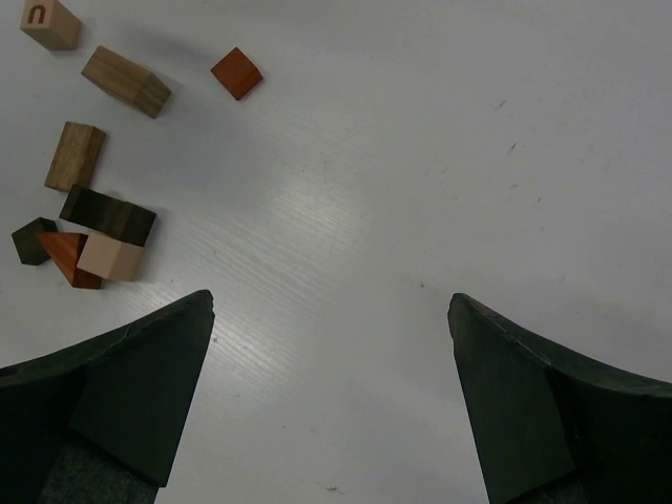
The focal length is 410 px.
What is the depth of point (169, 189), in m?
0.342
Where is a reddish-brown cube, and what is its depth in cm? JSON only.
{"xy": [236, 72], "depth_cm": 33.4}
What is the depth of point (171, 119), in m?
0.352
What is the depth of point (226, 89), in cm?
34.8
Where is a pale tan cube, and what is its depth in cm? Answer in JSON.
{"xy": [108, 257], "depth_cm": 30.8}
